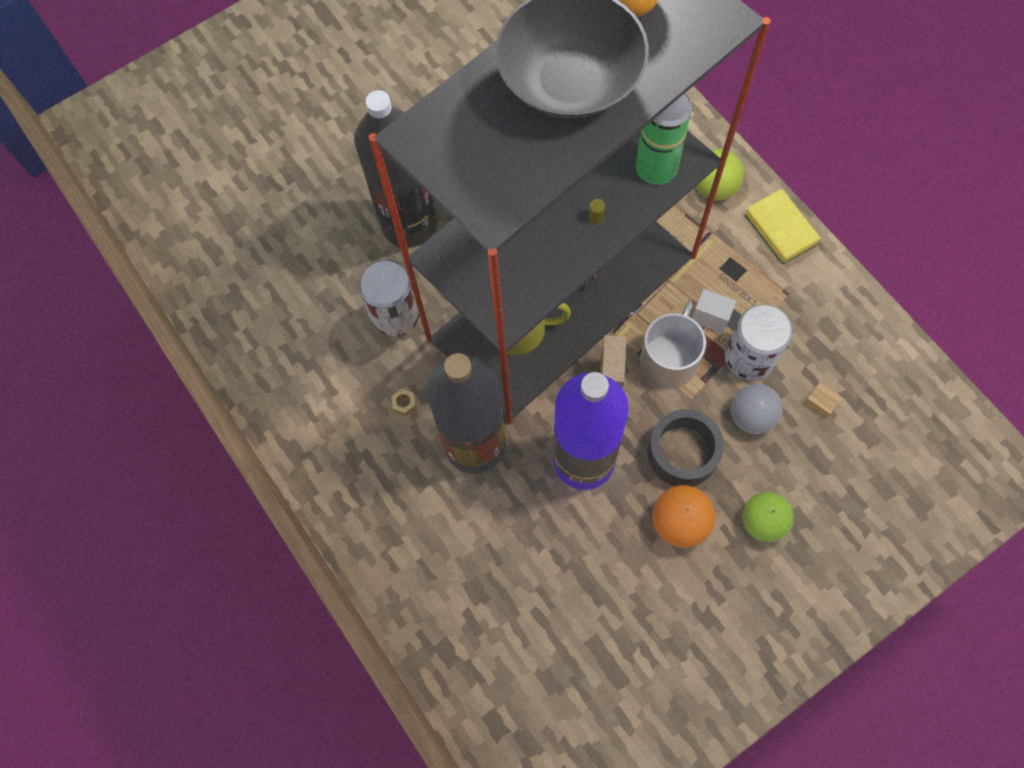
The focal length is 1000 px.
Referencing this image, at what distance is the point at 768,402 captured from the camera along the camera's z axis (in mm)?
1360

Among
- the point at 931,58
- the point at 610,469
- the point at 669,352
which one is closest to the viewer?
the point at 610,469

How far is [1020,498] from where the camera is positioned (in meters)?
1.374

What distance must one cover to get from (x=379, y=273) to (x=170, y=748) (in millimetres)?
1088

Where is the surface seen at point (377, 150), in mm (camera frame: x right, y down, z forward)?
(-135, -234, 1000)

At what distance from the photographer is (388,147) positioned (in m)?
0.981

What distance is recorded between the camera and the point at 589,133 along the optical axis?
0.980 metres

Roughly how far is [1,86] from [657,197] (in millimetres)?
1016

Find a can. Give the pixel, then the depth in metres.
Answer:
[389,297], 1.384 metres

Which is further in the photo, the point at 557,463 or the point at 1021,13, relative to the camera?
the point at 1021,13

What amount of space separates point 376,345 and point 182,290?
1.032 ft

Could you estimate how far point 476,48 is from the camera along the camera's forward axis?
1655mm

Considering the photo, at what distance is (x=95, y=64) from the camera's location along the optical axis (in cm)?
244.3

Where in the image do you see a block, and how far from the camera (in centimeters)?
(823, 400), 140.8 centimeters

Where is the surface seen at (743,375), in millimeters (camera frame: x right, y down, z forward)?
(331, -12, 1428)

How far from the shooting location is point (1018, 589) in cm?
195.4

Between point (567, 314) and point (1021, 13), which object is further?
point (1021, 13)

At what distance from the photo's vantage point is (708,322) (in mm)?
1455

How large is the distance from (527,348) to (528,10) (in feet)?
1.826
